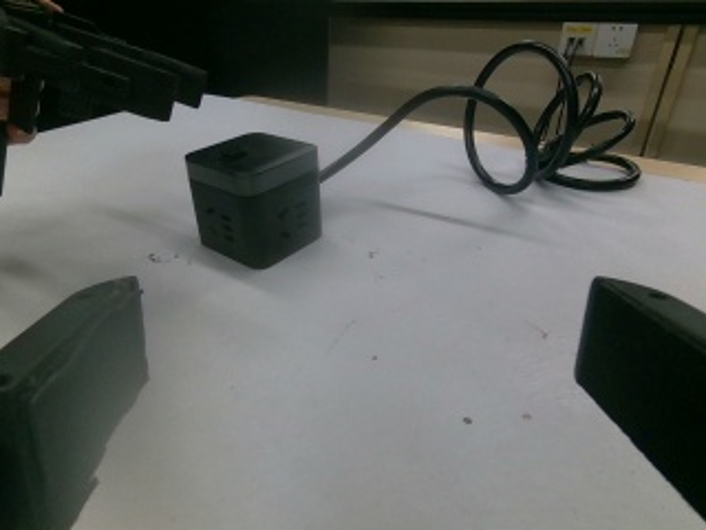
How far away does the surface at column 674, row 51 sit from the point where this was shot? Roughly is fine. Use a full sentence. Answer: Seen from the camera, the surface at column 674, row 51 lies at a depth of 1.21m.
ok so the surface at column 510, row 497 and the surface at column 67, row 451, which one is further away from the camera in this shot
Use a full sentence. Answer: Of the surface at column 510, row 497 and the surface at column 67, row 451, the camera is farther from the surface at column 510, row 497.
Range to the surface at column 146, row 444? Roughly is fine. Use a full sentence. Answer: Seen from the camera, the surface at column 146, row 444 lies at a depth of 0.17m.
Along the viewing direction, how far away is the surface at column 312, row 367? Roughly is fine. Use a full sentence. Answer: The camera sees the surface at column 312, row 367 at a depth of 0.20m.
